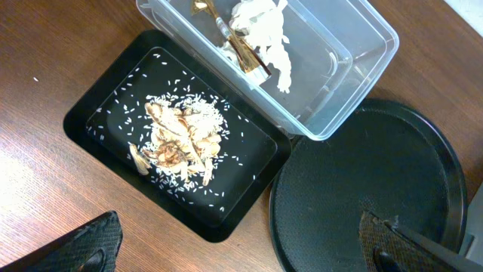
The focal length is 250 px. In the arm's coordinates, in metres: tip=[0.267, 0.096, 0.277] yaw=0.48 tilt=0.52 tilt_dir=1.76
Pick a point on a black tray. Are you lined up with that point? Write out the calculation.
Black tray: at (210, 208)
Going straight down, the gripper lands at: (210, 167)
Gap right in the picture ~ 0.000 m
Gap up in the picture ~ -0.063 m
Picture right, in the arm's axes = (cos(yaw), sin(yaw)) = (cos(0.48), sin(0.48)) = (0.887, 0.462)
Picture up, in the arm's axes = (-sin(yaw), cos(yaw)) = (-0.462, 0.887)
Move = gap right * picture right + gap up * picture up = 0.000 * (0.887, 0.462) + (-0.063) * (-0.462, 0.887) = (0.029, -0.056) m
Target = tip + move = (0.267, 0.096) + (0.029, -0.056) = (0.296, 0.040) m
Distance to move = sqrt(0.029**2 + (-0.056)**2) = 0.063 m
Lined up (within 0.02 m)? 0.063 >= 0.02, so no
